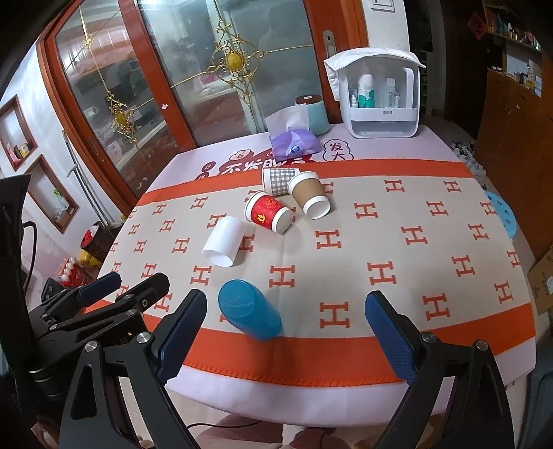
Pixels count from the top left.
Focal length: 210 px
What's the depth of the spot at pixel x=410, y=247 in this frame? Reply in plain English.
I'd estimate 36.6 cm.
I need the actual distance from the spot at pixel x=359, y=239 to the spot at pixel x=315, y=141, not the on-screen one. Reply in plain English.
36.3 cm or so.
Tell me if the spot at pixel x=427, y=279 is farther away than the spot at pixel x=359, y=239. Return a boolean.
false
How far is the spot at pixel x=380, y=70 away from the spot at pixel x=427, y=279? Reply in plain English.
I get 61.8 cm.
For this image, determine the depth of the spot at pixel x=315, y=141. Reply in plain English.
Approximately 60.0 cm.
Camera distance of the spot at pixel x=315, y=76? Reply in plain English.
It's 65.5 cm away.
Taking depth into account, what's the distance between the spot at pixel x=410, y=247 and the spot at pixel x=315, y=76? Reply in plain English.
Best guess: 73.0 cm.
